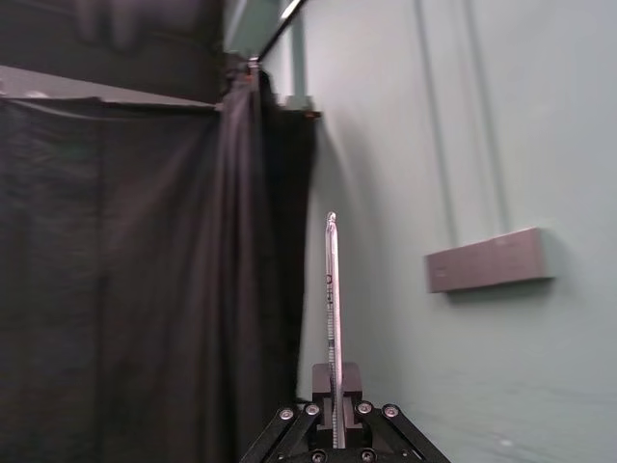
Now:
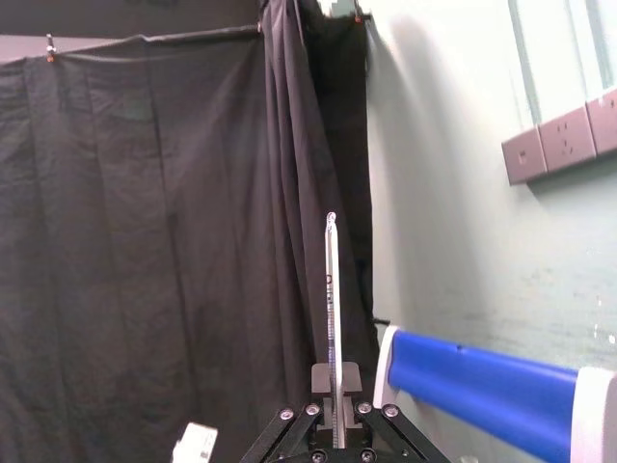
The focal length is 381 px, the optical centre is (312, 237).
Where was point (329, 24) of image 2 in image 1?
[283, 115]
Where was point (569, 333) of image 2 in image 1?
[473, 432]
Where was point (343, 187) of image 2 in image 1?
[281, 266]
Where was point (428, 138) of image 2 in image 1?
[363, 233]
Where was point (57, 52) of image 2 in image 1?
[4, 96]
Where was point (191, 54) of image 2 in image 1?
[148, 121]
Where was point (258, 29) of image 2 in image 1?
[216, 108]
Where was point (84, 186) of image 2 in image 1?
[6, 238]
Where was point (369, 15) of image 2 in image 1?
[319, 114]
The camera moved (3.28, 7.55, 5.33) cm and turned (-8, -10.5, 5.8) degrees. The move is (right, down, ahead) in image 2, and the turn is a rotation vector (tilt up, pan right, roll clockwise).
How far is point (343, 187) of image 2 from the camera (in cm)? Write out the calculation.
Match in image 1: (281, 266)
Lens distortion: small
Without the rotation = (281, 266) rotated by (8, 10.5, -5.8) degrees = (351, 212)
Disparity in y = 212 - 187 = 25 px
Pixels from centre = 212 - 237 = -25 px
Depth = (focal length · move down - pixels from centre · move ahead) / disparity = (381 · 7.55 - (-25) · 5.33) / 25 = (2876.55 - (-133.25)) / 25 = 3009.8 / 25 = 120.4 cm
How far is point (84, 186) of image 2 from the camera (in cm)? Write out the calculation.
Match in image 1: (6, 238)
Lens distortion: small
Without the rotation = (6, 238) rotated by (8, 10.5, -5.8) degrees = (105, 212)
Disparity in y = 212 - 186 = 26 px
Pixels from centre = 212 - 237 = -25 px
Depth = (focal length · move down - pixels from centre · move ahead) / disparity = (381 · 7.55 - (-25) · 5.33) / 26 = (2876.55 - (-133.25)) / 26 = 3009.8 / 26 = 115.8 cm
